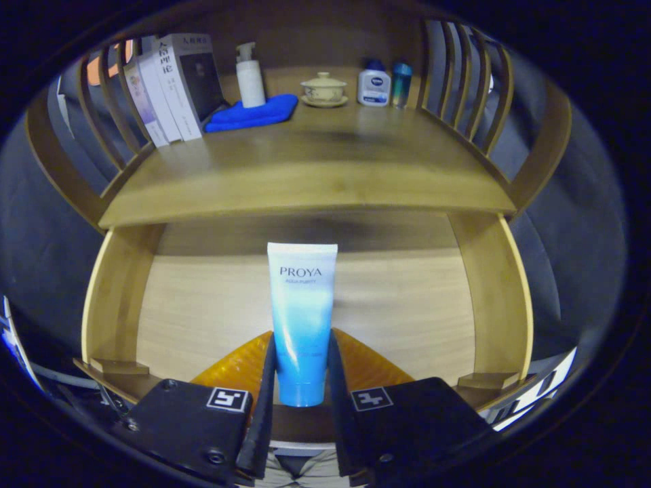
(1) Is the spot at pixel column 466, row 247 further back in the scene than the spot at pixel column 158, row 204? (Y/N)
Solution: Y
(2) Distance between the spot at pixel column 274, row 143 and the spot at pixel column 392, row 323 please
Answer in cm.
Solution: ~29.7 centimetres
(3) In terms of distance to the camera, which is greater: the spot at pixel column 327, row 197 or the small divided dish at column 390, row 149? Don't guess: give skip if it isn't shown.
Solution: skip
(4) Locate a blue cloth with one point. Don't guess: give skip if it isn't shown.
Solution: column 252, row 114
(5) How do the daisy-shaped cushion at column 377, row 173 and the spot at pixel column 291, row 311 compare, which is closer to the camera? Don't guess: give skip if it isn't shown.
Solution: skip
